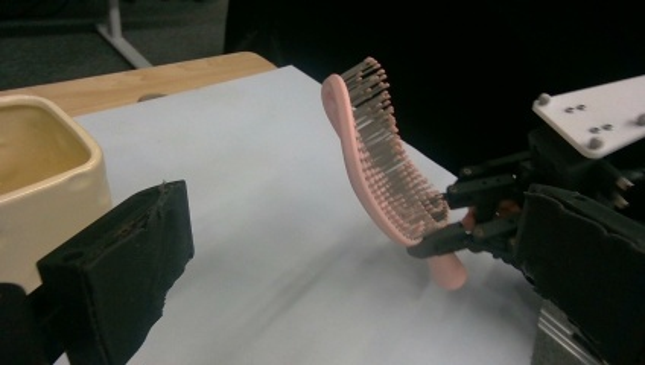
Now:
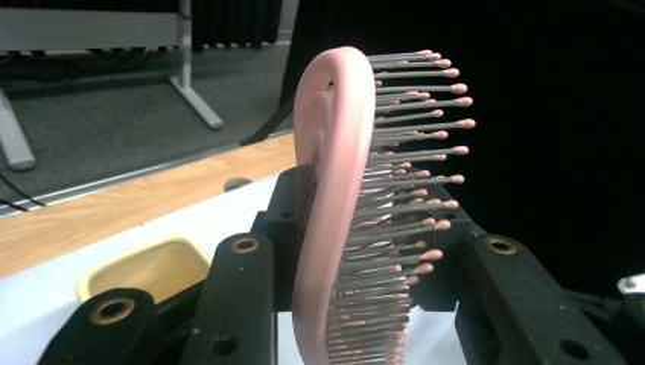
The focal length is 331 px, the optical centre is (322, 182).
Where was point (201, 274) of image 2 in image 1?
[73, 150]
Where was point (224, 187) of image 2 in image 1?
[137, 100]
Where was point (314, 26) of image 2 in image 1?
out of view
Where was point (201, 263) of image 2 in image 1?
[68, 133]
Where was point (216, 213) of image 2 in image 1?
[123, 122]
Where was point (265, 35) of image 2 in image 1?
out of view
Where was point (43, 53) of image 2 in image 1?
out of view
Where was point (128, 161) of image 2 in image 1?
hidden
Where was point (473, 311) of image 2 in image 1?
on the gripper
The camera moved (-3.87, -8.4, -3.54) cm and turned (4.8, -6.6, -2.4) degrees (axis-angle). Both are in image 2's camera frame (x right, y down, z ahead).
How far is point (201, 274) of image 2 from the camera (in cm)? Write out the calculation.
In image 1: (73, 150)
Lens distortion: small
Corrected for the turn = (73, 150) rotated by (-4.8, 6.6, 2.4) degrees = (130, 170)
Shift in y = 170 - 274 = -104 px
Pixels from centre = 170 - 182 = -12 px
Depth = (focal length * move down - pixels from centre * move ahead) / shift = (331 * (-8.4) - (-12) * (-3.54)) / (-104) = (-2780.4 - 42.48) / (-104) = -2822.88 / (-104) = 27.1 cm
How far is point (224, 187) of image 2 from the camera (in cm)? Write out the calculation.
In image 1: (137, 100)
Lens distortion: small
Corrected for the turn = (137, 100) rotated by (-4.8, 6.6, 2.4) degrees = (190, 126)
Shift in y = 126 - 187 = -61 px
Pixels from centre = 126 - 182 = -56 px
Depth = (focal length * move down - pixels from centre * move ahead) / shift = (331 * (-8.4) - (-56) * (-3.54)) / (-61) = (-2780.4 - 198.24) / (-61) = -2978.64 / (-61) = 48.8 cm
